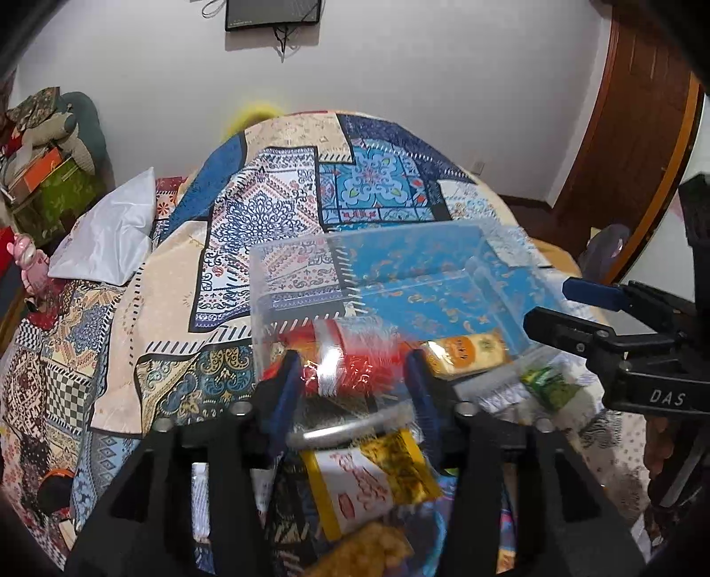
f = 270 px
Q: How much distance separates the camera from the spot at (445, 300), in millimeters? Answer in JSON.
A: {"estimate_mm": 283}
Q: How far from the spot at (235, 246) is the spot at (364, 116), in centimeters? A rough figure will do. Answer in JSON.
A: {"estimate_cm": 43}
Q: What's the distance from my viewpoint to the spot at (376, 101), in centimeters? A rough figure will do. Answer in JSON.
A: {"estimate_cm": 110}
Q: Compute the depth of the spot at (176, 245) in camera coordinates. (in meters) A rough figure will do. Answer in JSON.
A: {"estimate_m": 0.32}
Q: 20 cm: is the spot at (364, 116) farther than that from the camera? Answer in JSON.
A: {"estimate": true}
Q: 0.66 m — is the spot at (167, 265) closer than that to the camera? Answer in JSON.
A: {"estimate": true}
